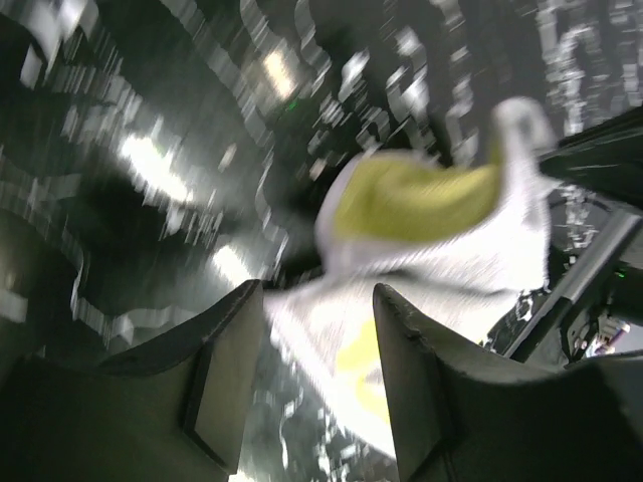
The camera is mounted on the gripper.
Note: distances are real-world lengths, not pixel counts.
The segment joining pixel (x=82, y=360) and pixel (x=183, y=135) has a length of 4.1in.
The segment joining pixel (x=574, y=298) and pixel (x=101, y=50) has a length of 18.1in.
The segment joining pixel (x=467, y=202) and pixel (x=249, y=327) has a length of 5.6in.
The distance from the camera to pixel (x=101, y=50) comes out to 5.6in.
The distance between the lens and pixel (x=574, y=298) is 16.3in.
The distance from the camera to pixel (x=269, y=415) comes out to 8.8in.
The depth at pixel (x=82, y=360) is 6.4in.
